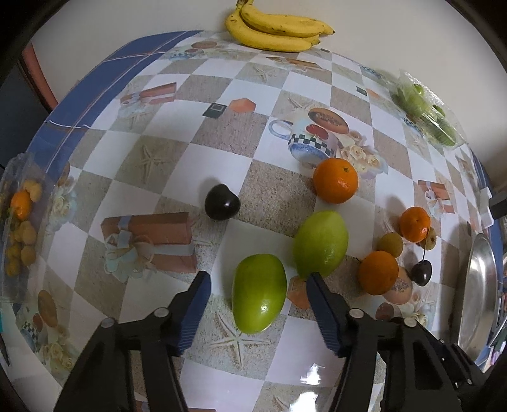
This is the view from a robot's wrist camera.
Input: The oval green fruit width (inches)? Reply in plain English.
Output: 1.4in
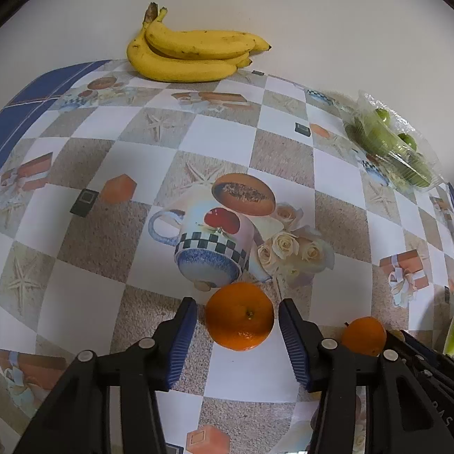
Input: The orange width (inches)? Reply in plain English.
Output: 1.5in
